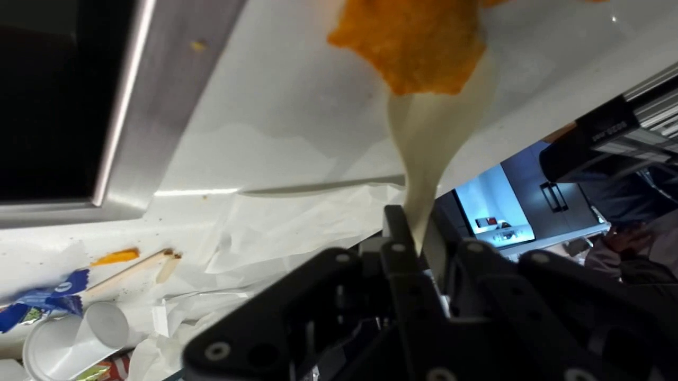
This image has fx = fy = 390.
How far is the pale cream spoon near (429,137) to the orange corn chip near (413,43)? 45 mm.
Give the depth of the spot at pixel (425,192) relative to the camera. 155 mm.
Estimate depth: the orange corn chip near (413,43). 112 mm.
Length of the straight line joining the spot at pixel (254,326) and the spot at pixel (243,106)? 62 mm.
